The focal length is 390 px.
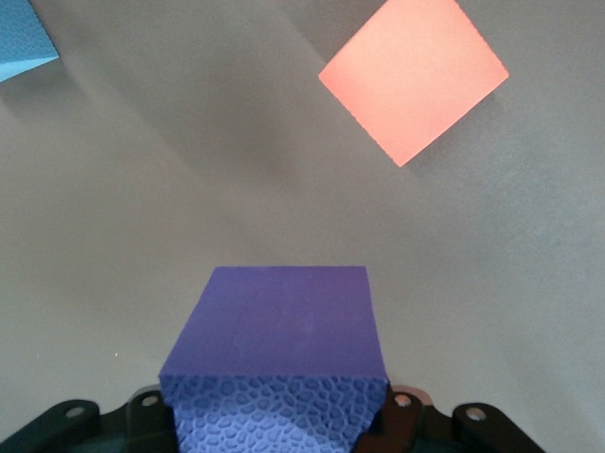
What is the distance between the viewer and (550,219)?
0.257 metres

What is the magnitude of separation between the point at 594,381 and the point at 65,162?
45.9 cm

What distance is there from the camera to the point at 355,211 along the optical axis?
0.275m

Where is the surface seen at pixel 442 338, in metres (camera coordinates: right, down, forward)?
(0.117, 0.093, 0.320)

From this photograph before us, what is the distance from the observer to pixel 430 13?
0.160 m

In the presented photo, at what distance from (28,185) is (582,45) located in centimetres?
38.5

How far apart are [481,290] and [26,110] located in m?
0.354

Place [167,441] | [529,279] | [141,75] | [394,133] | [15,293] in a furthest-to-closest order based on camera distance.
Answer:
[15,293] > [529,279] > [141,75] > [394,133] > [167,441]

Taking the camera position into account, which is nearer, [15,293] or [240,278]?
[240,278]

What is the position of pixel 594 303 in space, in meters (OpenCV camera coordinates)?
(0.218, 0.057, 0.282)

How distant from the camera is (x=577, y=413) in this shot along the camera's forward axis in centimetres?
33.9

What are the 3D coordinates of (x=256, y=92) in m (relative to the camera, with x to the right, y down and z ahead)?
(-0.029, -0.084, 0.246)

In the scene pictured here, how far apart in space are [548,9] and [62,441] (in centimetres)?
27.4

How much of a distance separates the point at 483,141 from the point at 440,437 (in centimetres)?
19.0

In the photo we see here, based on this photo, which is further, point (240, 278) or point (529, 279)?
point (529, 279)

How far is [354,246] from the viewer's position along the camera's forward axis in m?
0.289

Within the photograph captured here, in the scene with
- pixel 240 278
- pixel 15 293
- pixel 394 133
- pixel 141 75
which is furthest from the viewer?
pixel 15 293

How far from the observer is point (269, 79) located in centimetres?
24.0

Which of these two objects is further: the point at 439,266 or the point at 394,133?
the point at 439,266

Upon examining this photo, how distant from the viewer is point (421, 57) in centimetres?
16.8

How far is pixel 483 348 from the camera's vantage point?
319 mm

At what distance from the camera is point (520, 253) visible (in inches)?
10.70

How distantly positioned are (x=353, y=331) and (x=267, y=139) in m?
0.175
